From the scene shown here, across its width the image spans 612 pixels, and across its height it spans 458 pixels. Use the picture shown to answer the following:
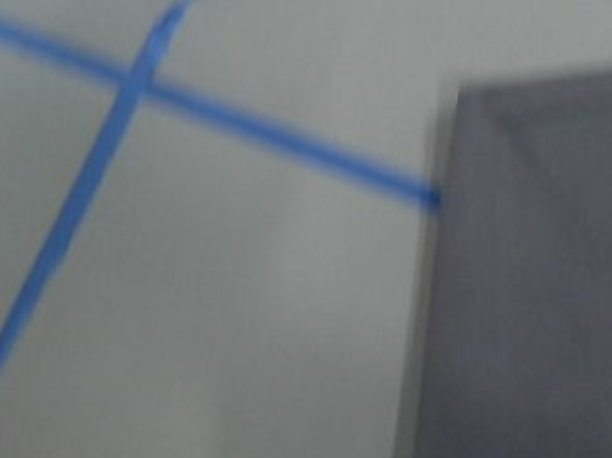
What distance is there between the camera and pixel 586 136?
0.34m

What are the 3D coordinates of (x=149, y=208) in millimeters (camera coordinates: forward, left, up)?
(336, 60, 8)

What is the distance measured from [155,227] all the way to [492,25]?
6.25 inches

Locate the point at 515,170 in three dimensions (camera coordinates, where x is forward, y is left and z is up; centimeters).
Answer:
(34.0, -8.1, 2.3)

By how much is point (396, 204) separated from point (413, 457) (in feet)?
0.31

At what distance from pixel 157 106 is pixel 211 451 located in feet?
0.44

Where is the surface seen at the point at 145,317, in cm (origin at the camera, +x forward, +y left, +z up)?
(32.4, 5.9, -3.3)

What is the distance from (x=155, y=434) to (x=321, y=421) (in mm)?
59

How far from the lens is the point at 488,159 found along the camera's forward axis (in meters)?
0.34

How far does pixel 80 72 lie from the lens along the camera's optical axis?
0.35m

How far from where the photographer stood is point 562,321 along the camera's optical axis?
0.32 meters

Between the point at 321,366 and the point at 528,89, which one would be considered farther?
the point at 528,89

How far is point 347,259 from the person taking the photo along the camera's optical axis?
1.086 ft

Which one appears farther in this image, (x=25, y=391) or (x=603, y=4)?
(x=603, y=4)

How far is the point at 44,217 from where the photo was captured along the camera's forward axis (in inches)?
13.18

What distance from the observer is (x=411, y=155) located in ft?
1.12

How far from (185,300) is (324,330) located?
5.3 cm

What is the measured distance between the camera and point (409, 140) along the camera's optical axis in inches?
13.56

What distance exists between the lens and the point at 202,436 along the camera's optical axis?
0.31 metres

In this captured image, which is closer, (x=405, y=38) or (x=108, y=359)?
(x=108, y=359)

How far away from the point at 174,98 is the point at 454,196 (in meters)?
0.12
